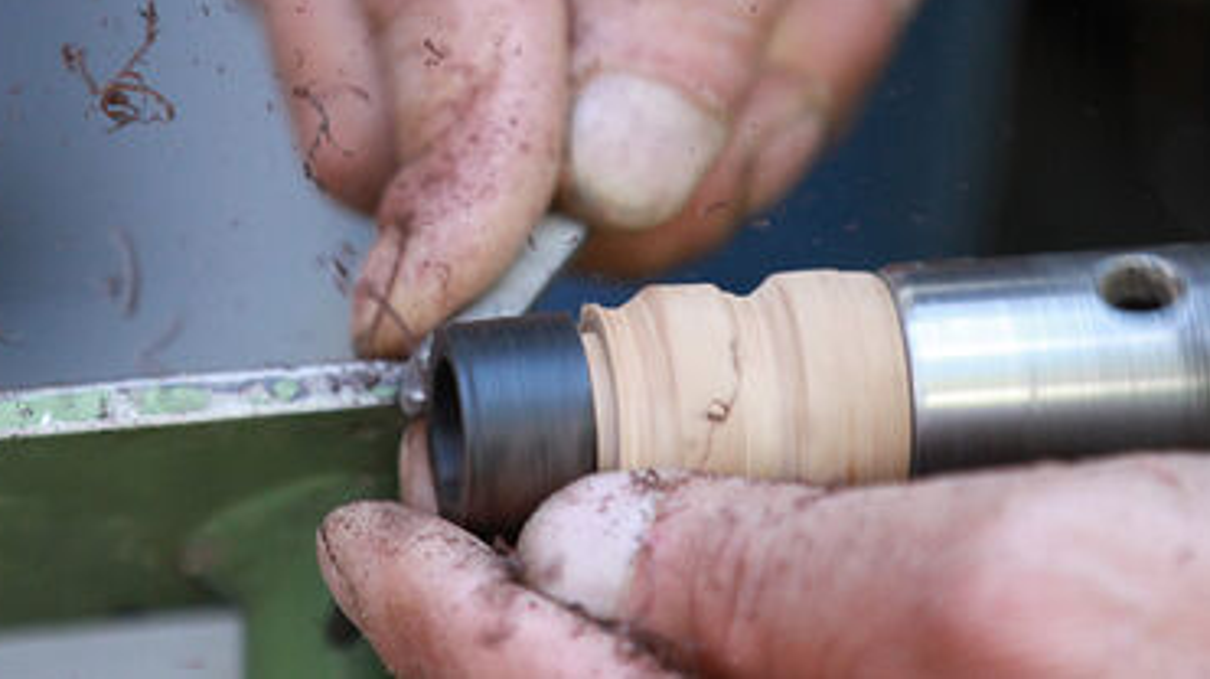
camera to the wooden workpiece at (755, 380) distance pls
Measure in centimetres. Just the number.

28.8

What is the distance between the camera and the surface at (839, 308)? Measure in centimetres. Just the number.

29.0

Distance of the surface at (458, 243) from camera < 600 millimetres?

yes

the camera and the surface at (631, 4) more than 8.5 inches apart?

yes

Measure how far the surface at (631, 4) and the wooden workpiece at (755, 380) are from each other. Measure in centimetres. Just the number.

8.2

